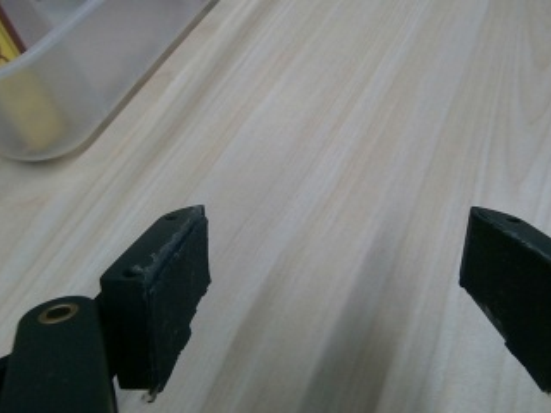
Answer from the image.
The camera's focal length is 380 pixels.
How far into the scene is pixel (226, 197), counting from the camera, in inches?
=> 6.0 inches.
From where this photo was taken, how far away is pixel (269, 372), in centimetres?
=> 12.2 centimetres.
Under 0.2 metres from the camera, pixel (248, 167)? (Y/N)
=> Y.
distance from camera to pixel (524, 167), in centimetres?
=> 15.9 centimetres.
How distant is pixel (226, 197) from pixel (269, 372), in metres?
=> 0.068 metres.
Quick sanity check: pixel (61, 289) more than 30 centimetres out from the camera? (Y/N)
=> N.
